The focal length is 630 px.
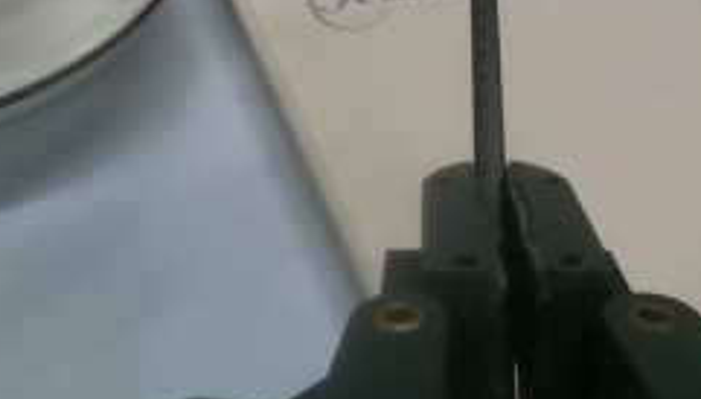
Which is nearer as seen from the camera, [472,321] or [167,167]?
[472,321]

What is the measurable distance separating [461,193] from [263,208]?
4.00 inches

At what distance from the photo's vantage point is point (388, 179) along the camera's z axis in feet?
0.658

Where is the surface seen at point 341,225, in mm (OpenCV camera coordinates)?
(-2, 7, 182)

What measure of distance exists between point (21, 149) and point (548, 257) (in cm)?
15.6

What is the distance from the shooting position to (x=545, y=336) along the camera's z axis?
7.6cm

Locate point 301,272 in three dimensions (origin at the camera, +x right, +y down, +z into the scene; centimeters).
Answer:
(-1.3, 2.0, 18.3)

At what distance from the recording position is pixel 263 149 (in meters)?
0.199

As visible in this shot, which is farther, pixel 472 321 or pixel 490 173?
pixel 490 173

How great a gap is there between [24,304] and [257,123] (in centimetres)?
8.0

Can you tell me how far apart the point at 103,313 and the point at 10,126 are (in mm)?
60

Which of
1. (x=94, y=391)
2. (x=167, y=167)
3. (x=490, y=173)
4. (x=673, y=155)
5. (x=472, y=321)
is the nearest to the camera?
(x=472, y=321)

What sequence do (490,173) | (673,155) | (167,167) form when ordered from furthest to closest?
(673,155)
(167,167)
(490,173)

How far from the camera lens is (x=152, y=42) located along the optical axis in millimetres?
208

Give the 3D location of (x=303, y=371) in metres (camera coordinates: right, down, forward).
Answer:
(-0.012, 0.045, 0.170)

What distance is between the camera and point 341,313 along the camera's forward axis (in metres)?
0.180

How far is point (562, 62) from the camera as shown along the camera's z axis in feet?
0.796

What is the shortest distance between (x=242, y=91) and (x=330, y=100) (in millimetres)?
28

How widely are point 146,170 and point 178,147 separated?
0.012m

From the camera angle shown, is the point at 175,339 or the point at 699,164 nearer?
the point at 175,339

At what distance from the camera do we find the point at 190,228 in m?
0.182

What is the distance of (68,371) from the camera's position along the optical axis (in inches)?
6.28

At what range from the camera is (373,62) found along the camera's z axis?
222mm
